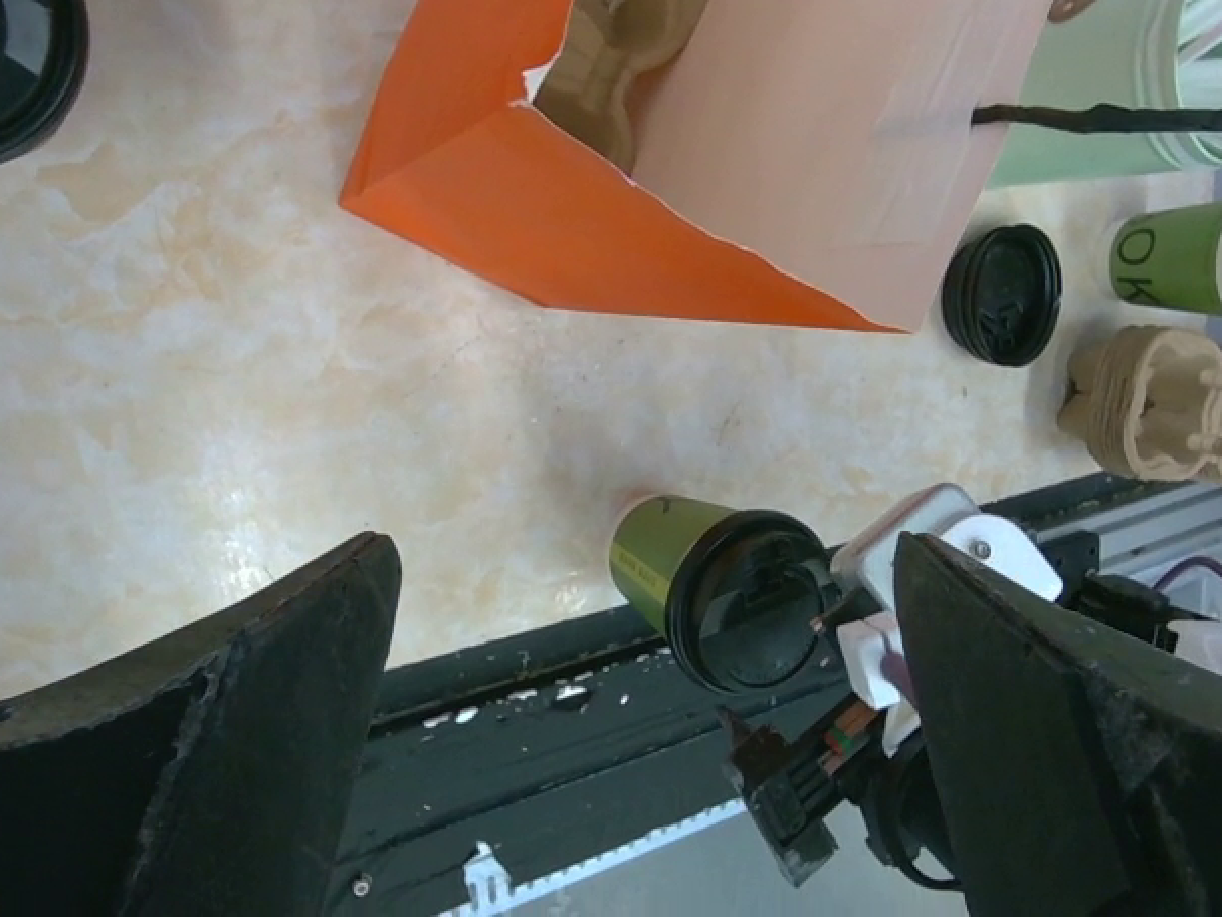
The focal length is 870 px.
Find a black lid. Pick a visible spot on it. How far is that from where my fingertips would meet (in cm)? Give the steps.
Where the fingertips would meet: at (643, 548), depth ≈ 14.9 cm
Black lid: at (1003, 272), depth ≈ 57.8 cm
Ahead = object depth - fingertip depth = 57.8 - 14.9 = 42.9 cm
Right of the fingertips ≈ 24.1 cm
Down from the fingertips ≈ -12.7 cm
Distance = √(ahead² + right² + down²) = √(42.9² + 24.1² + (-12.7)²) = 50.8 cm
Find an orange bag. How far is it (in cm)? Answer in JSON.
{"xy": [786, 214], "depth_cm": 29.1}
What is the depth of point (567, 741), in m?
0.497
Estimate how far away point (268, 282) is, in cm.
38.9
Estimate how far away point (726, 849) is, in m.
0.560
